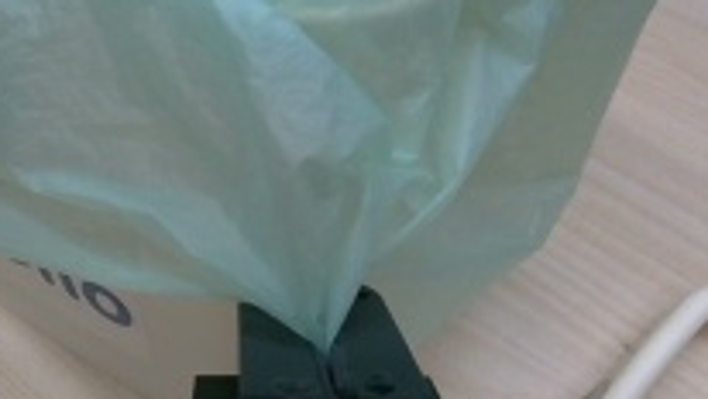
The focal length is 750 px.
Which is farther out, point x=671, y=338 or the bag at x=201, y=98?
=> Point x=671, y=338.
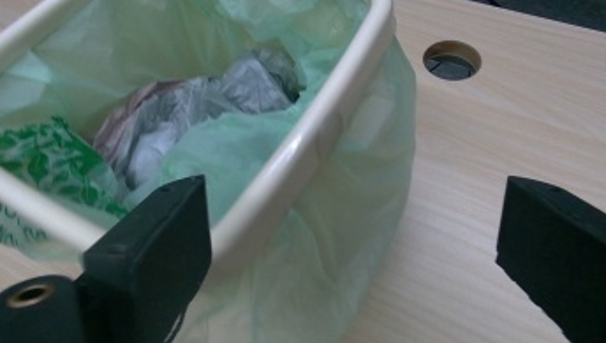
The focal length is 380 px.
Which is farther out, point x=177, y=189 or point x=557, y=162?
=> Point x=557, y=162.
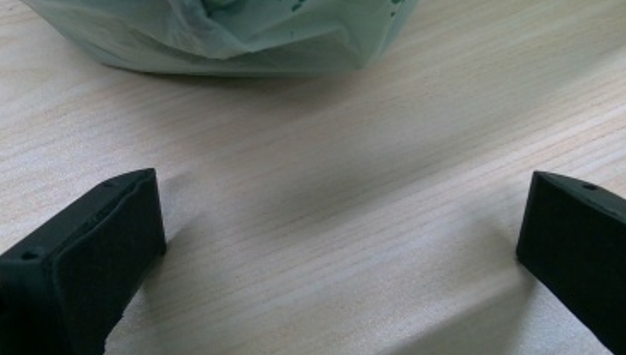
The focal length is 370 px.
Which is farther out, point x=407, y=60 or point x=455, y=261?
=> Point x=407, y=60.
